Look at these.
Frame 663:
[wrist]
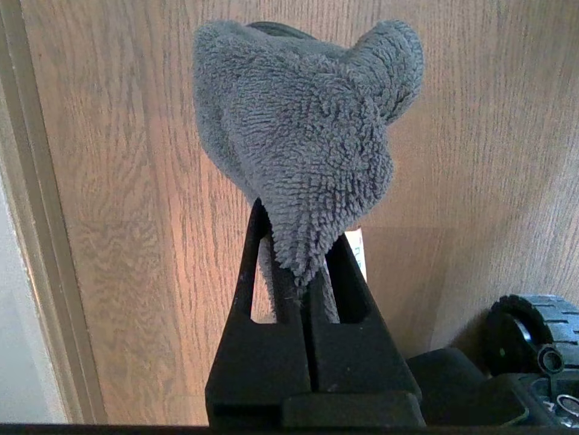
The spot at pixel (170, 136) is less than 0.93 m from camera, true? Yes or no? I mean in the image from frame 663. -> Yes.
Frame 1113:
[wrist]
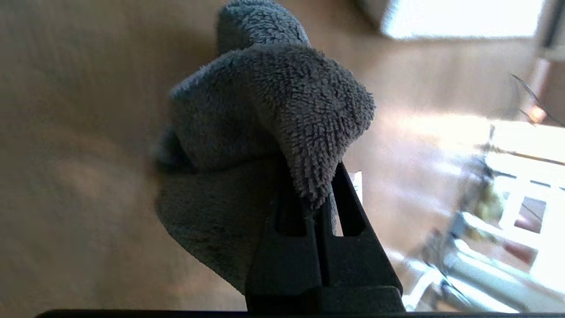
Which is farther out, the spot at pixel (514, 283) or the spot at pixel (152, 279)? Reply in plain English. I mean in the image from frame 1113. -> Comparing how far the spot at pixel (514, 283) and the spot at pixel (152, 279) are from the camera, the farther is the spot at pixel (514, 283).
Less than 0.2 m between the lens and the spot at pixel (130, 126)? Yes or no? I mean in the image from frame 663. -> No.
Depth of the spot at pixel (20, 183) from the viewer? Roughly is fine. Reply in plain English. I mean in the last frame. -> The distance from the camera to the spot at pixel (20, 183) is 0.14 m.
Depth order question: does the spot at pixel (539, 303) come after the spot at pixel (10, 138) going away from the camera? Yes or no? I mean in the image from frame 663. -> Yes.
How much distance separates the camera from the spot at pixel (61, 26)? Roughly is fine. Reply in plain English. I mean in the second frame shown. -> The estimated depth of the spot at pixel (61, 26) from the camera is 0.15 m.
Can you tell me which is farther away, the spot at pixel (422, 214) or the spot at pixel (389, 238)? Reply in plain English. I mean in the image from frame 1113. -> Comparing how far the spot at pixel (422, 214) and the spot at pixel (389, 238) are from the camera, the farther is the spot at pixel (422, 214).
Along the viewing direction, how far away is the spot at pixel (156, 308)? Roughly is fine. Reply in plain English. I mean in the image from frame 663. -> From the look of it, the spot at pixel (156, 308) is 0.53 m from the camera.
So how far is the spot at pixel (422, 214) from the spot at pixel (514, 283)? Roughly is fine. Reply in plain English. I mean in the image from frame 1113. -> The spot at pixel (422, 214) and the spot at pixel (514, 283) sit about 0.74 m from each other.
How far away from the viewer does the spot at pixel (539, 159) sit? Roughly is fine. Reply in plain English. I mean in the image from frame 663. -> The scene depth at the spot at pixel (539, 159) is 0.48 m.
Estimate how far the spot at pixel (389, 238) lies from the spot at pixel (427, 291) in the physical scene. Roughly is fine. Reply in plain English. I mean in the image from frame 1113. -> The spot at pixel (427, 291) and the spot at pixel (389, 238) sit about 0.50 m from each other.
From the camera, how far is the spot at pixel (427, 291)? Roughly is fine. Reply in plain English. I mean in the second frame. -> The distance between the lens and the spot at pixel (427, 291) is 0.91 m.
